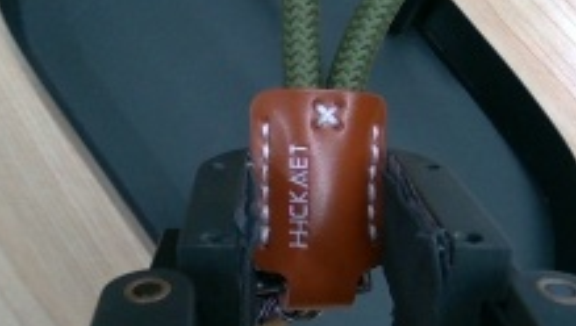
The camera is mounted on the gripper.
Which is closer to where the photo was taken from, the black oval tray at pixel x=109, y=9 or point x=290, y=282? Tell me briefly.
Point x=290, y=282 is nearer the lens.
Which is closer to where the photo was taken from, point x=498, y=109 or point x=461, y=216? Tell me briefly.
Point x=461, y=216 is nearer the lens.
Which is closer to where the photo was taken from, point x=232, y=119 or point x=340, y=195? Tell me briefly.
Point x=340, y=195 is nearer the lens.
